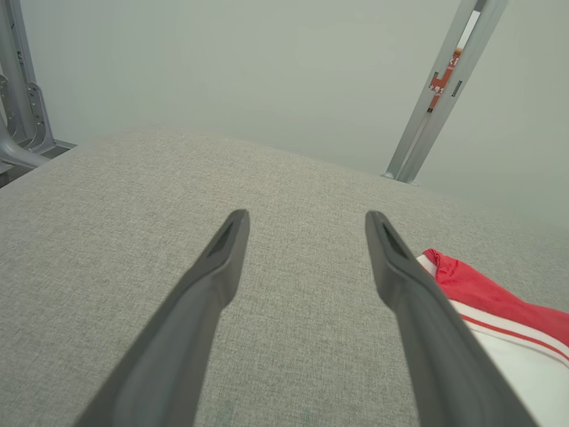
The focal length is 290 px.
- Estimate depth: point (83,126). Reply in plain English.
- Relative to the camera, point (83,126) sits at a depth of 836 millimeters.
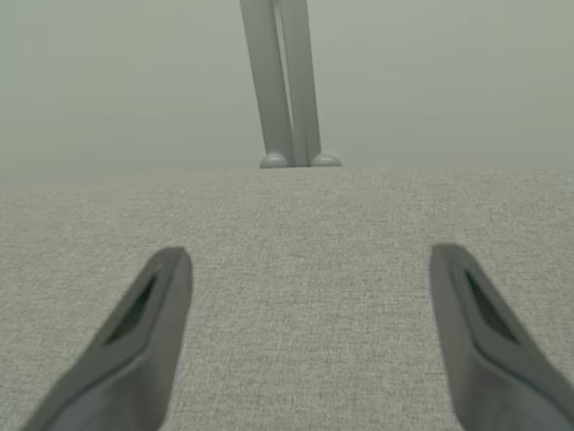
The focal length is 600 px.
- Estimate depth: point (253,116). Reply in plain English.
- Relative to the camera, point (253,116) sits at a depth of 781 millimeters.
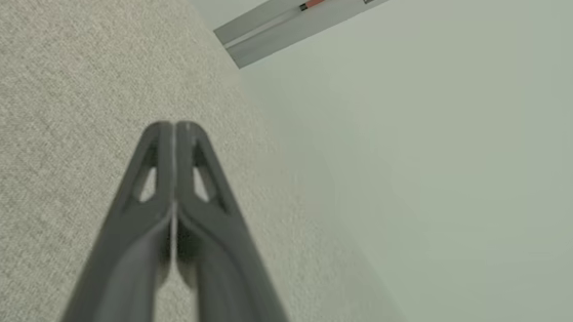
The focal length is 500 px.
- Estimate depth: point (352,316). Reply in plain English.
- Relative to the camera, point (352,316) sits at a depth of 472 millimeters.
